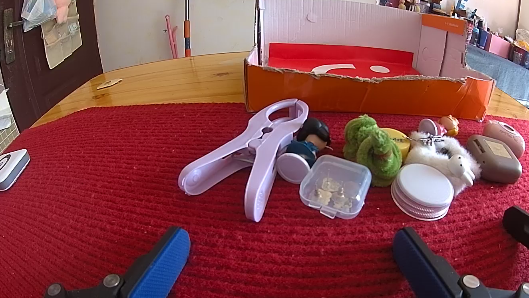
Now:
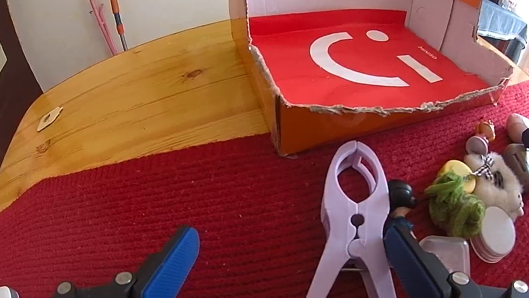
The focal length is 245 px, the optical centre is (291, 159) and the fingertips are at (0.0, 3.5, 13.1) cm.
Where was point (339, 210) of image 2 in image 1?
[257, 123]
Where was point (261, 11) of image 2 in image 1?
[284, 40]
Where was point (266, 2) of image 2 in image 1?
[288, 32]
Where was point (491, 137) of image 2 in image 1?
[452, 129]
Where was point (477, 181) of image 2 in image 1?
[412, 144]
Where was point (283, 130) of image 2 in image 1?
[248, 89]
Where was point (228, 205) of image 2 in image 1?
[198, 127]
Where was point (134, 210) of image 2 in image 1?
[140, 123]
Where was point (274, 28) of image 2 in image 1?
[292, 53]
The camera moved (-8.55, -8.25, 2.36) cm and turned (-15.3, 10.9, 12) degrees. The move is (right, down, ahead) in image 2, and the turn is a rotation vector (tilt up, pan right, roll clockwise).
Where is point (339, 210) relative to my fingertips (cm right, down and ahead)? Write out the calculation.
In image 1: (257, 123)
Lens distortion: small
With the camera's turn undone = (257, 123) rotated by (15.3, -10.9, -12) degrees = (188, 63)
Disparity in x = 188 − 339 = -151 px
Pixels from centre = 188 − 291 = -103 px
Depth = (focal length × move right − pixels from centre × move ahead) / disparity = (245 × (-8.55) − (-103) × 2.36) / (-151) = (-2094.75 − (-243.08)) / (-151) = -1851.67 / (-151) = 12.3 cm
Right of the camera = (x − centre x) × depth / focal length = (339 − 291) × 12.3 / 245 = 2.4 cm
Down from the camera = (y − centre y) × depth / focal length = (210 − 159) × 12.3 / 245 = 2.6 cm
From the fingertips = (right, down, depth) − fingertips = (2.4, 2.6, 12.3) − (0.0, 3.5, 13.1) = (2.4, -0.9, -0.8) cm
Between the fingers? maybe
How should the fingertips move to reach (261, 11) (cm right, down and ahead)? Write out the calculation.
In image 1: (284, 40)
Lens distortion: large, but it mostly cancels out here
With the camera's turn undone = (284, 40) rotated by (15.3, -10.9, -12) degrees = (191, -51)
Disparity in x = 191 − 261 = -70 px
Pixels from centre = 191 − 291 = -100 px
Depth = (focal length × move right − pixels from centre × move ahead) / disparity = (245 × (-8.55) − (-100) × 2.36) / (-70) = (-2094.75 − (-236)) / (-70) = -1858.75 / (-70) = 26.6 cm
Right of the camera ≈ -3.7 cm
Down from the camera ≈ -18.5 cm
From the fingertips = (right, down, depth) − fingertips = (-3.7, -18.5, 26.6) − (0.0, 3.5, 13.1) = (-3.7, -22.0, 13.5) cm
Between the fingers? no
